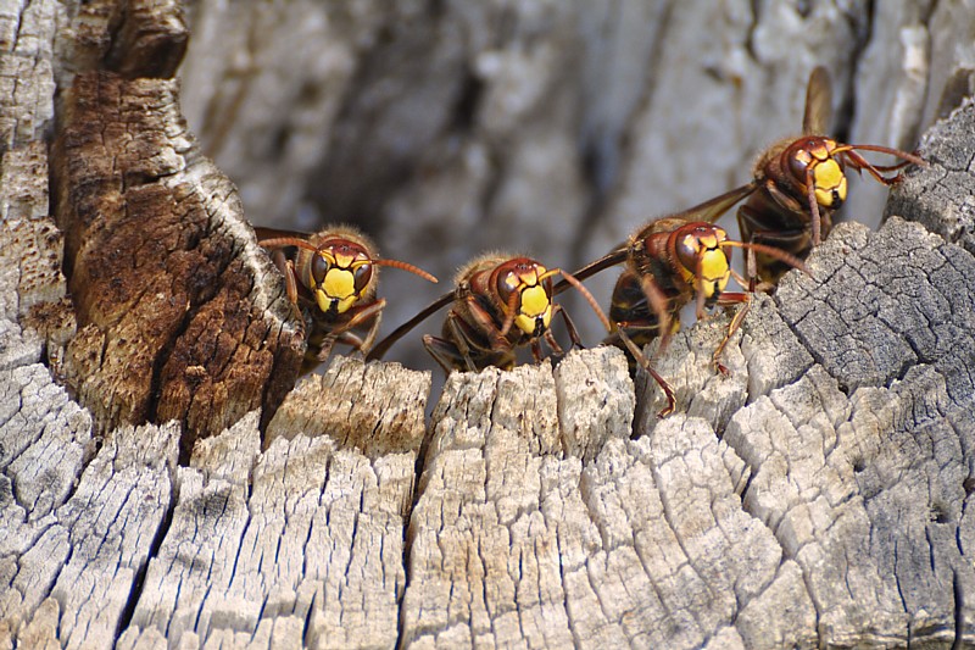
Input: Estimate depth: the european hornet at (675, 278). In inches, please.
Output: I'd say 4.5 inches.
